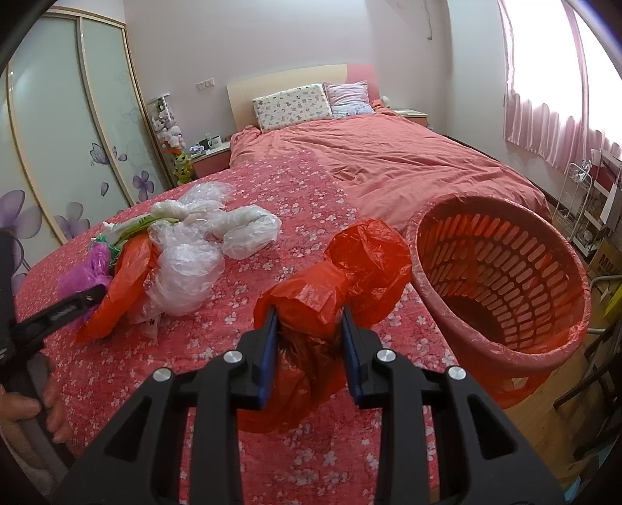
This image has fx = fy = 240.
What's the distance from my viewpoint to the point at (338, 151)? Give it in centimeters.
The depth is 123.9 centimeters.

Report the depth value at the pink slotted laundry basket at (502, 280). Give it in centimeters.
The pink slotted laundry basket at (502, 280) sits about 33.1 centimeters away.

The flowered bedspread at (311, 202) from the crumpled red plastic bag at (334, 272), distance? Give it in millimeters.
Around 212 millimeters, point to point.

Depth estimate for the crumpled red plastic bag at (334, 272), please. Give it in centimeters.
About 13.0 centimeters from the camera.

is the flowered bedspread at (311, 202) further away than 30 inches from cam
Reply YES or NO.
NO.

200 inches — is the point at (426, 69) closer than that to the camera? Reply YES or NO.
YES.

